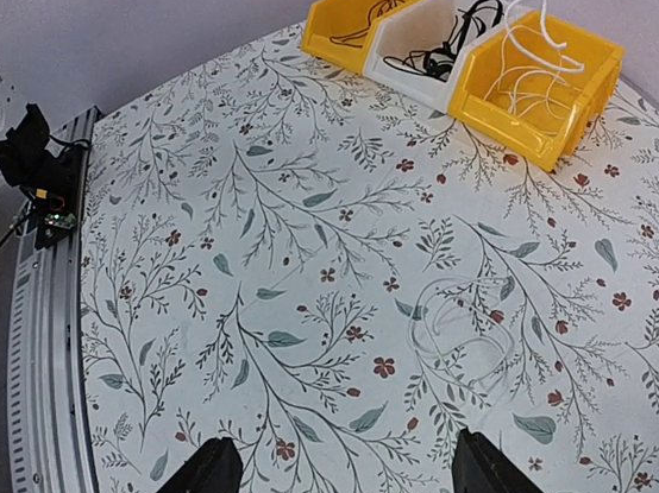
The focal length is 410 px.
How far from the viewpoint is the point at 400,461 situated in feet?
0.82

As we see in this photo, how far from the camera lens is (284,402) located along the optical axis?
29.1 cm

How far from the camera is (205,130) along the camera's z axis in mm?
497

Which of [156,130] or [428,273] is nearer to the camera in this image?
[428,273]

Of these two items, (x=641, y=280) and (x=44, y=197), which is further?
(x=44, y=197)

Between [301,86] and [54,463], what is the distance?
52.4 centimetres

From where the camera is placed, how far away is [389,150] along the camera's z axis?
40.3 centimetres

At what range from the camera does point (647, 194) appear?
0.31 metres

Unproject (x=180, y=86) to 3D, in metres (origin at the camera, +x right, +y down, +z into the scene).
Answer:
(-0.239, -0.256, 0.584)

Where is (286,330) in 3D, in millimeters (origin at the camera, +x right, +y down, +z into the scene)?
(-35, 68, 323)

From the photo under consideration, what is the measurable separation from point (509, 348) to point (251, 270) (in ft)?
0.75

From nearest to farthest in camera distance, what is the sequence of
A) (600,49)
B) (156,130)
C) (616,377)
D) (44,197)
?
1. (616,377)
2. (600,49)
3. (44,197)
4. (156,130)

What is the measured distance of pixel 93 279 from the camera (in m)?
0.41

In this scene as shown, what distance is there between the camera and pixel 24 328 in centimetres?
39.2

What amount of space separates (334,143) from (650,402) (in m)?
0.38

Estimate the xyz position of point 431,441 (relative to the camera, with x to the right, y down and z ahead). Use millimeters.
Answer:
(70, 135, 252)

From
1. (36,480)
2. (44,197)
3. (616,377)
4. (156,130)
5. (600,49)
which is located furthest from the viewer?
(156,130)

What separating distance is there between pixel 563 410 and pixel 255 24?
2.374ft

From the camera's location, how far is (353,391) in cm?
28.4

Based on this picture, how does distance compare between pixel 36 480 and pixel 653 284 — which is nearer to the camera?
pixel 653 284

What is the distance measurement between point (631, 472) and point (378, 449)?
0.19 m

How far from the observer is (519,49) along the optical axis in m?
0.37

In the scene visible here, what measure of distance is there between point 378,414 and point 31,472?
0.36 m
